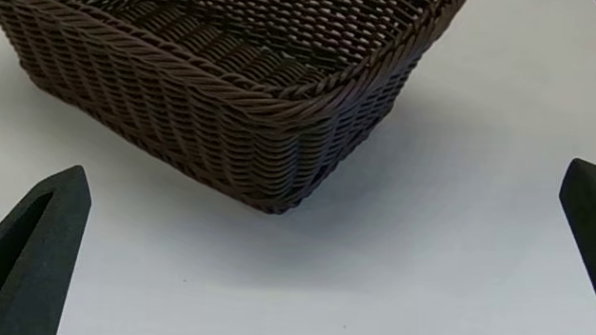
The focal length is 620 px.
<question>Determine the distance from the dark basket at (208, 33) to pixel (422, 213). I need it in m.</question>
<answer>0.233 m</answer>
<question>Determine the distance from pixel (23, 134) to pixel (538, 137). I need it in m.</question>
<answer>0.348 m</answer>
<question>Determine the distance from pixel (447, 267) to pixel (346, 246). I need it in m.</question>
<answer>0.056 m</answer>
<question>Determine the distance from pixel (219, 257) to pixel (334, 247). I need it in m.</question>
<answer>0.064 m</answer>
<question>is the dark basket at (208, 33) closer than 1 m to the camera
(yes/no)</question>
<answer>yes</answer>
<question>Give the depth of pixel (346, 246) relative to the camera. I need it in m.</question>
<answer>0.344 m</answer>
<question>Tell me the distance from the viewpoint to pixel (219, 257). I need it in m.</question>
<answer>0.332 m</answer>
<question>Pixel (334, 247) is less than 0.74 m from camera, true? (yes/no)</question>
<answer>yes</answer>
